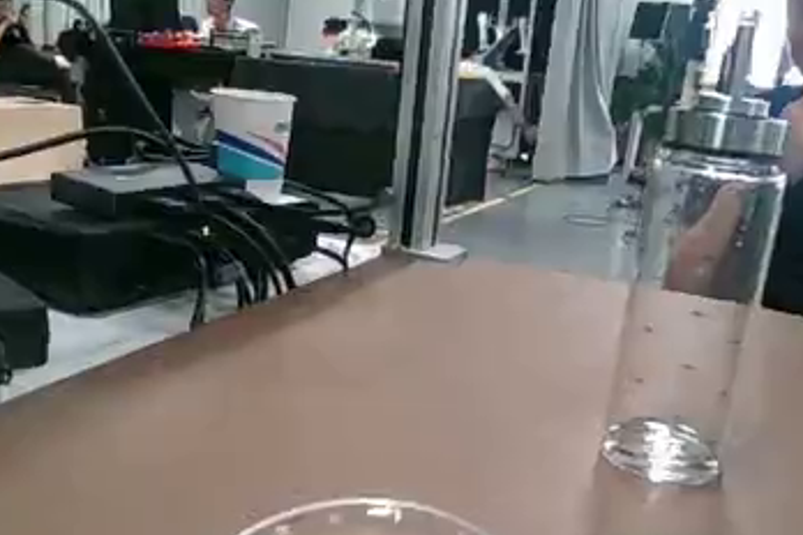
Query: Hey, how wide's the white container seen at (254, 118), in cm? Reply in plain English.
Result: 5.7 cm, roughly.
Query: How much distance separates the camera from the white container seen at (254, 118), in cm? Reply in plain English.
Result: The depth is 71.8 cm.
